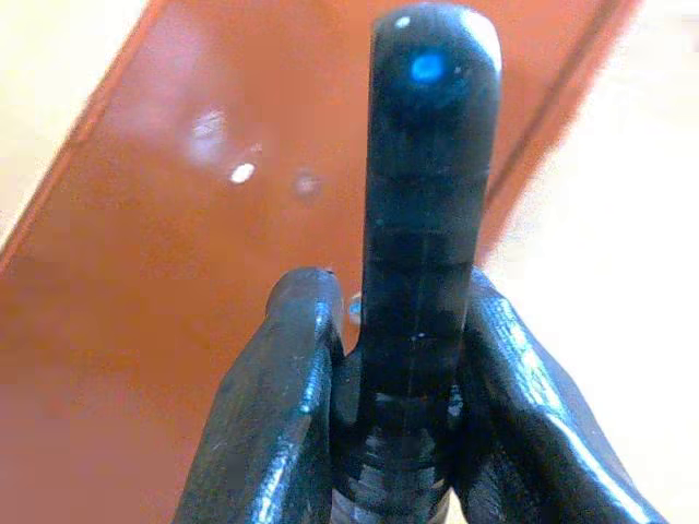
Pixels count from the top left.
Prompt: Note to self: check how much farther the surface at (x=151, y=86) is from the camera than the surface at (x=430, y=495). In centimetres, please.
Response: 81.4 centimetres.

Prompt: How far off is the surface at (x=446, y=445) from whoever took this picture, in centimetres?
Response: 6.7 centimetres.

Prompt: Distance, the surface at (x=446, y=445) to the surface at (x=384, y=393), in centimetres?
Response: 1.4 centimetres.

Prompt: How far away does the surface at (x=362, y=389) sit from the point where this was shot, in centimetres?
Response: 6.5 centimetres.

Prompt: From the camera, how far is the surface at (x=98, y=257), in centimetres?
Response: 84.6 centimetres.

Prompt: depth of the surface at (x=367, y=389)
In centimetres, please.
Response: 6.5 centimetres.

